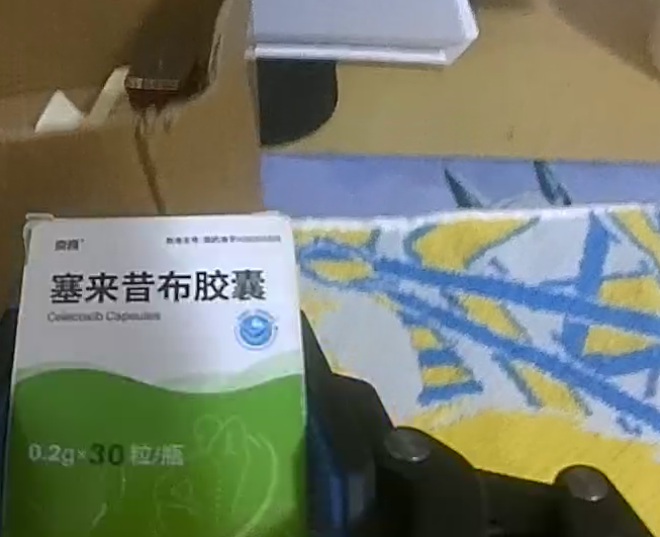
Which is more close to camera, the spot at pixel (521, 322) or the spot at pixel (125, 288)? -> spot at pixel (125, 288)
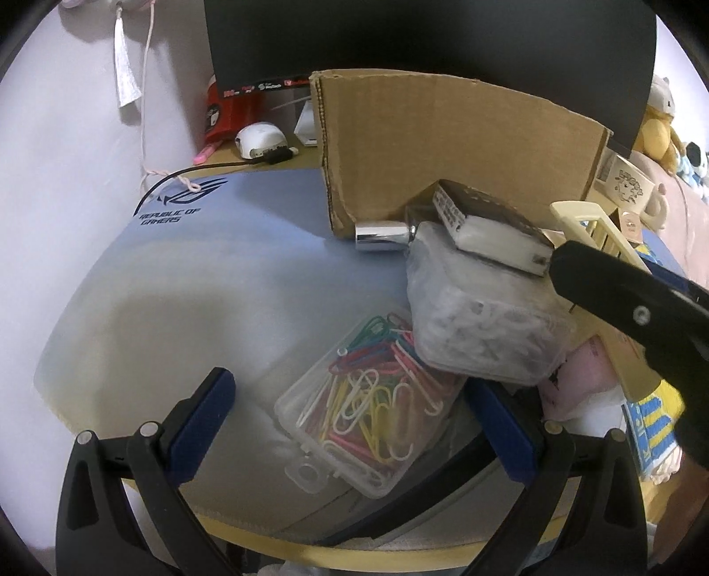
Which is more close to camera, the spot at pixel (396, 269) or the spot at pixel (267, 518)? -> spot at pixel (267, 518)
